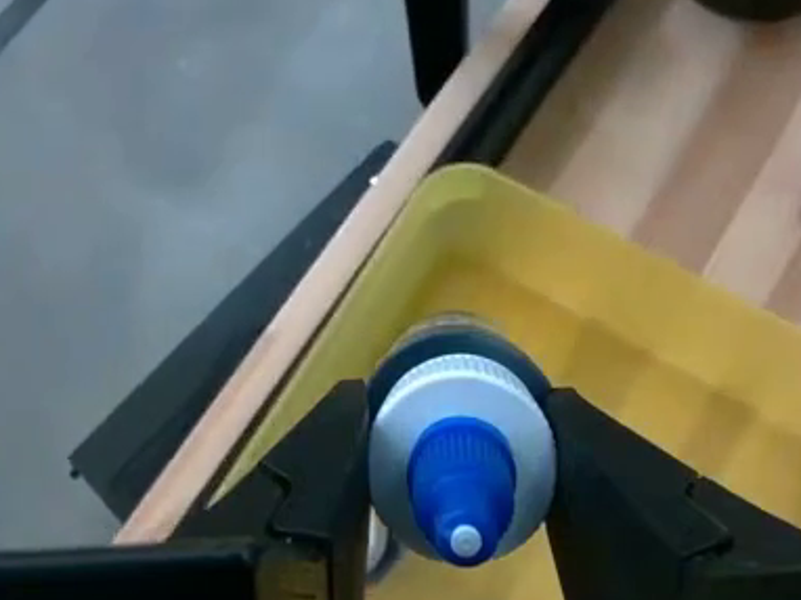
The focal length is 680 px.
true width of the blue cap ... 1.3 cm
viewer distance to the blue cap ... 8.1 cm
